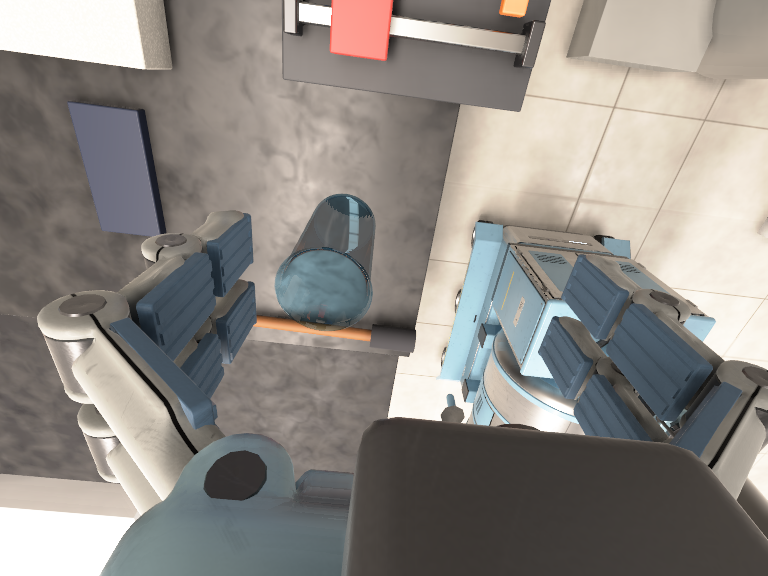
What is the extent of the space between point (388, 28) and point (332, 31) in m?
0.047

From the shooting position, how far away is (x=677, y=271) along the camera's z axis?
147.9 centimetres

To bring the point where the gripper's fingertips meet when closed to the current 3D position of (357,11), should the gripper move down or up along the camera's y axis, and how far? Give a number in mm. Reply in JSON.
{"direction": "up", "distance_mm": 229}

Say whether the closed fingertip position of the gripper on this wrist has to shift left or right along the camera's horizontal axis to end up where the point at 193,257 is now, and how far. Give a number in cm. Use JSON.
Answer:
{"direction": "left", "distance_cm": 6.1}

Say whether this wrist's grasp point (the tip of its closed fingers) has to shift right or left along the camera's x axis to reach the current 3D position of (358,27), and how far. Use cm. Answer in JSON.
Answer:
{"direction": "left", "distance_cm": 3.1}

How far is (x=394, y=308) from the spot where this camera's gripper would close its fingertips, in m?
0.365

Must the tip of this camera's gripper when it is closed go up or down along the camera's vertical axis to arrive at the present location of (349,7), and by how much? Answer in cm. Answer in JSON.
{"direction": "up", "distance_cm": 23.2}

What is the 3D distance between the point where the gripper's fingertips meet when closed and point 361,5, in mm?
285

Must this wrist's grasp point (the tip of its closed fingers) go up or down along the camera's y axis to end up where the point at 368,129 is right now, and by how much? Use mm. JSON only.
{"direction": "up", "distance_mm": 169}

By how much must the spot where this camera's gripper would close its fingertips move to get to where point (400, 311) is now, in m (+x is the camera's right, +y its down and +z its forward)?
(0.013, 0.032, 0.367)

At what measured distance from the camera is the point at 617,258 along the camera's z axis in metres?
1.144

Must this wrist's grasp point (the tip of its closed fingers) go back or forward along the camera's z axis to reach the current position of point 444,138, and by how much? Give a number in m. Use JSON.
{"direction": "forward", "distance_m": 0.255}

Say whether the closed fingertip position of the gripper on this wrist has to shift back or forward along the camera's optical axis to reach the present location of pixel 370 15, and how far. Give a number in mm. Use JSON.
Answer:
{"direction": "forward", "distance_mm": 164}

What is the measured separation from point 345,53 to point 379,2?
1.82 inches

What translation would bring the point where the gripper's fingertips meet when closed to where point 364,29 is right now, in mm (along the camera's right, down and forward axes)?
(-26, -219, 169)

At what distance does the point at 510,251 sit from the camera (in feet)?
3.726

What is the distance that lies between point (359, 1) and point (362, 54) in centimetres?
3.7

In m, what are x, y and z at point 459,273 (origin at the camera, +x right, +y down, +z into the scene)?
(0.300, -0.058, 1.499)

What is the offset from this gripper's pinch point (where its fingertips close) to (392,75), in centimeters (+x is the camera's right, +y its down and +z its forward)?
(-0.1, -20.7, 21.7)

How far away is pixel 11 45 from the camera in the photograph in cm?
32.5
